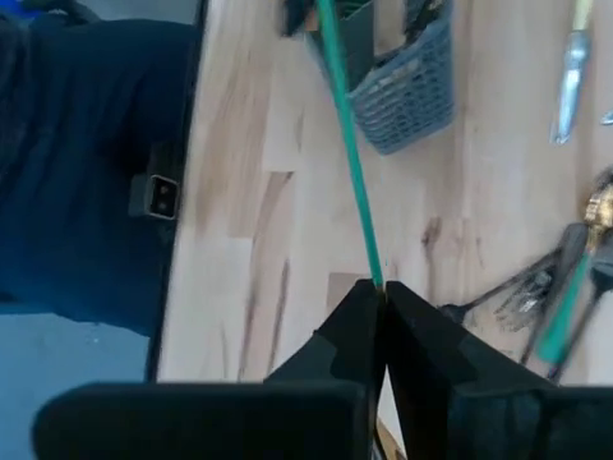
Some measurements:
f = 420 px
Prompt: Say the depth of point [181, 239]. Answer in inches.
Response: Looks like 18.9 in.

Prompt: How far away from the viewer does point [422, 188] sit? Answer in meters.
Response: It's 0.390 m away.

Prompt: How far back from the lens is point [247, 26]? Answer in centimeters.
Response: The camera is 49.8 cm from point [247, 26].

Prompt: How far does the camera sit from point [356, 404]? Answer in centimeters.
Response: That's 3.4 cm.

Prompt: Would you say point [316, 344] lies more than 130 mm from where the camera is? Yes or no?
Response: no

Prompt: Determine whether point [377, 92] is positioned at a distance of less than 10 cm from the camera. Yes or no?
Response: no

